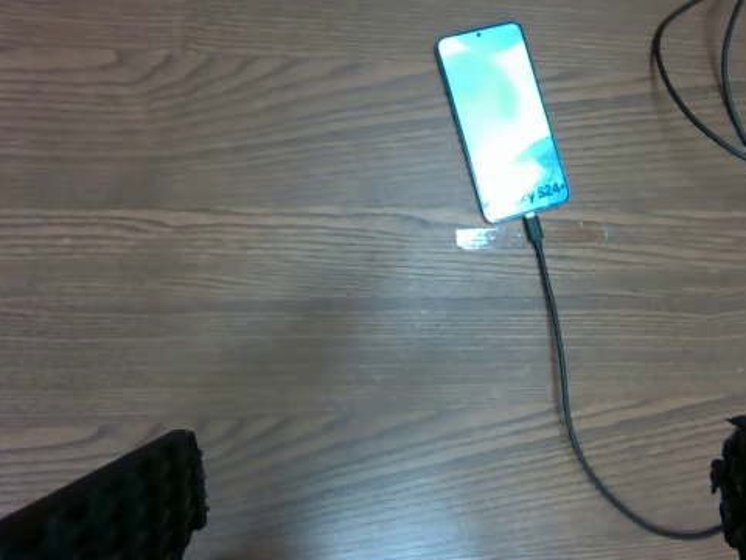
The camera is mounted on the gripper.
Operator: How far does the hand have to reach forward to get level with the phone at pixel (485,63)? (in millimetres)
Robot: Roughly 379mm ahead of the tips.
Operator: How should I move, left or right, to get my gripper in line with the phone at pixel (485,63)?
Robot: I'm going with right.
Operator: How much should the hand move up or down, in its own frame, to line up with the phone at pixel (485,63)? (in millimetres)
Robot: Move 50mm up.
